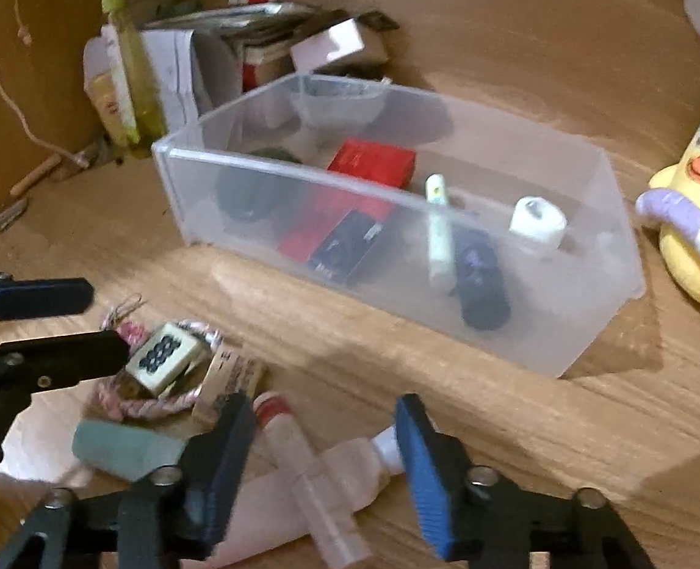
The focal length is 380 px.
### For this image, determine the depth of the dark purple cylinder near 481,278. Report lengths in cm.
15.3 cm

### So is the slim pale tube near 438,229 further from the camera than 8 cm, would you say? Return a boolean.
true

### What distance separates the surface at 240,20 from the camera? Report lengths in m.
0.250 m

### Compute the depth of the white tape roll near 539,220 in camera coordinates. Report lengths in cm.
22.6 cm

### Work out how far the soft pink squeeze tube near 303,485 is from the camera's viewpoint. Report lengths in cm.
11.4 cm

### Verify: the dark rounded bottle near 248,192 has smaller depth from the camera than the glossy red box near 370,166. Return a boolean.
true

